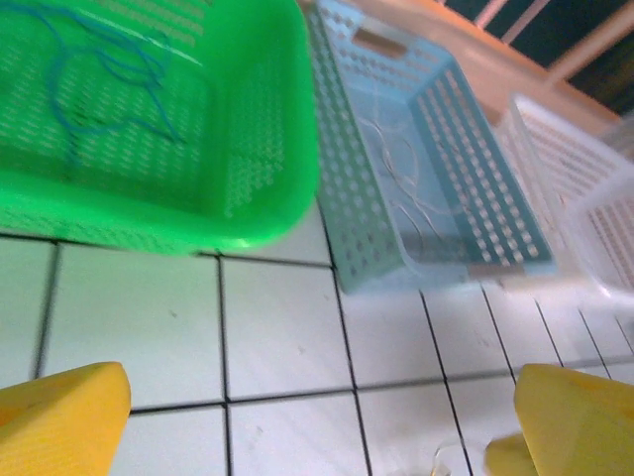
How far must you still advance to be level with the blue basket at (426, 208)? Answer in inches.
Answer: 13.4
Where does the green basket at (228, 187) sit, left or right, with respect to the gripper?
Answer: left
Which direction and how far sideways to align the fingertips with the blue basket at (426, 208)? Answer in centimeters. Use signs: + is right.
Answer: +12.1
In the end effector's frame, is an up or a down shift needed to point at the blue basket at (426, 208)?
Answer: down
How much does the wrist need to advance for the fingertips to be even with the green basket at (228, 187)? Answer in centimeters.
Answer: 20.7
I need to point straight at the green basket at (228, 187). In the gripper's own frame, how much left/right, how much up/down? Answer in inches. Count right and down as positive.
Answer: (-2.6, +0.9)
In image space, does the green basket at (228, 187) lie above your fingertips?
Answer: yes
